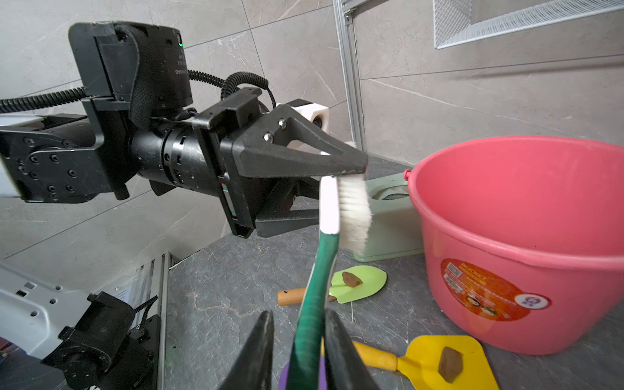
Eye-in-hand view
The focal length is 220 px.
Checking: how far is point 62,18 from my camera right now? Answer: 406 millimeters
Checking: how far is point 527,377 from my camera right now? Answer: 239 millimeters
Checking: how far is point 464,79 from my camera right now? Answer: 465 millimeters
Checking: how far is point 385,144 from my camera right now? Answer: 737 millimeters
